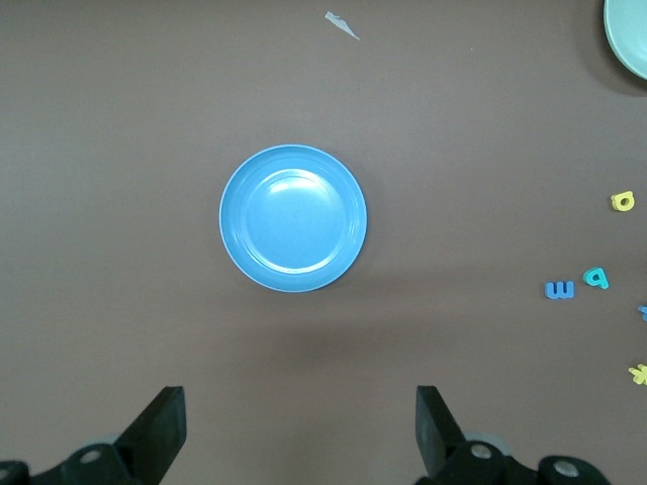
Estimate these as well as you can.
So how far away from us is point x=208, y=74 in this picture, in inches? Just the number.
20.7
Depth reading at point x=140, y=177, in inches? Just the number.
21.5
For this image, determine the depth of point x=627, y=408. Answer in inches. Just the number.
22.2
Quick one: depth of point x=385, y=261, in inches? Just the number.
21.6
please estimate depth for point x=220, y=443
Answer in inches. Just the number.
23.4
